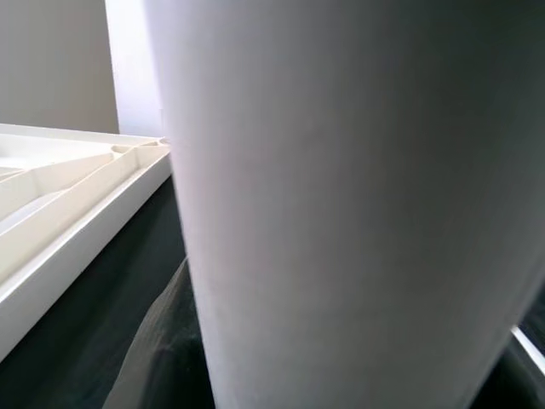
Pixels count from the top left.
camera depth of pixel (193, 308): 64 mm
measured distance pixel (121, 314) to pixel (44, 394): 58 mm
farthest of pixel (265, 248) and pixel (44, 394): pixel (44, 394)
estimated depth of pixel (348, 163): 42 mm
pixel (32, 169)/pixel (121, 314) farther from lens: pixel (32, 169)
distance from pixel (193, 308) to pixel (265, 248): 24 mm
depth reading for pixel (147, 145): 471 mm
